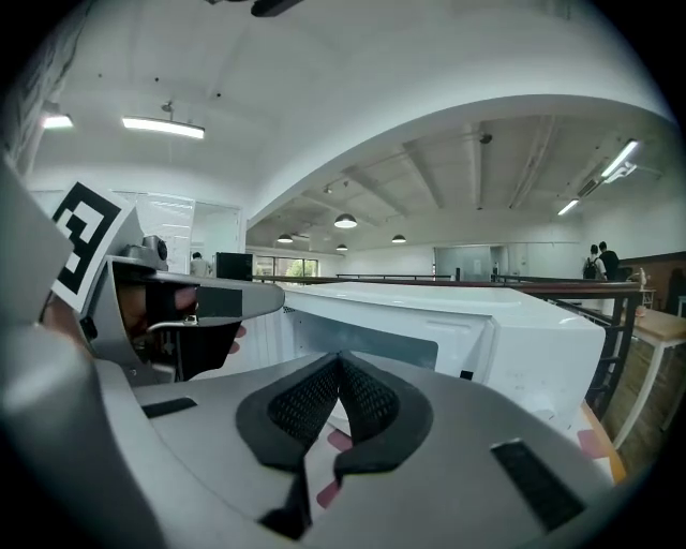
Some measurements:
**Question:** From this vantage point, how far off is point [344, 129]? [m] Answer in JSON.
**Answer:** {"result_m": 1.322}

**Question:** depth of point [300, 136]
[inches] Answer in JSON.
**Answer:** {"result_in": 71.6}

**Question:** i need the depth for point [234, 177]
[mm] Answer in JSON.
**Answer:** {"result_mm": 2788}

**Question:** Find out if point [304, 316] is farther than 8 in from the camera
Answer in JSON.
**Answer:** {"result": true}

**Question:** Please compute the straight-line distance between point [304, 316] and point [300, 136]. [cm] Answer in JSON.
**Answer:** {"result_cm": 248.9}

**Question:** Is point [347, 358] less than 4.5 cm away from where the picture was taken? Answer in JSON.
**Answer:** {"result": false}

